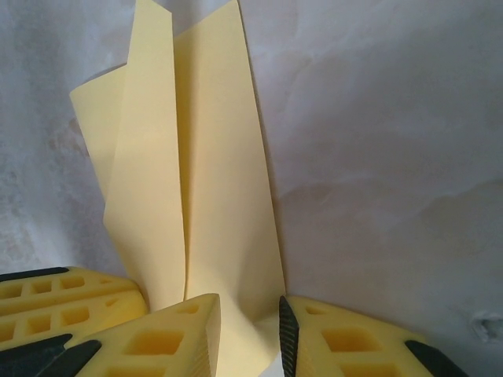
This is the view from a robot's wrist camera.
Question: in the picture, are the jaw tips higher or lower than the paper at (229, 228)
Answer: In the picture, the jaw tips appear lower than the paper at (229, 228).

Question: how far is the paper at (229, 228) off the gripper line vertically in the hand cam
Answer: A correction of 1.9 cm up.

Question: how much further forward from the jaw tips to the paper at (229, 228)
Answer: About 1.6 cm, forward only.

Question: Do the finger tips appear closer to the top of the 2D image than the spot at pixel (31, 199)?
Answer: No.

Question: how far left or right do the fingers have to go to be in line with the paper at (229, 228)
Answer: Approximately 0.8 cm left.

